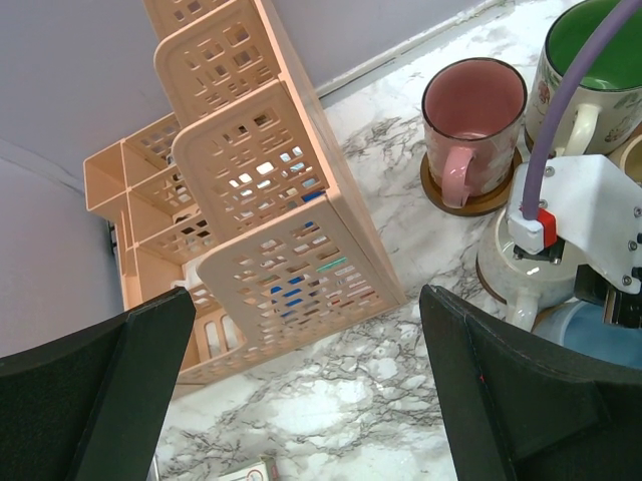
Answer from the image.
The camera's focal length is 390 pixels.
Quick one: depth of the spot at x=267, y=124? 0.244m
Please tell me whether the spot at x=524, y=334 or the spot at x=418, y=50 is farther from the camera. the spot at x=418, y=50
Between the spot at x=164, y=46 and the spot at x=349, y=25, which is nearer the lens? the spot at x=164, y=46
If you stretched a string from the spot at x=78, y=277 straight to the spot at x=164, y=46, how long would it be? 0.378m
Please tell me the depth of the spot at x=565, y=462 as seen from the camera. 0.066m
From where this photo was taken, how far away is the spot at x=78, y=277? 0.515m
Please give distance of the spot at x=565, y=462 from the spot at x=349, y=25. 0.530m
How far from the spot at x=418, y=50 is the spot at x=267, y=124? 0.382m
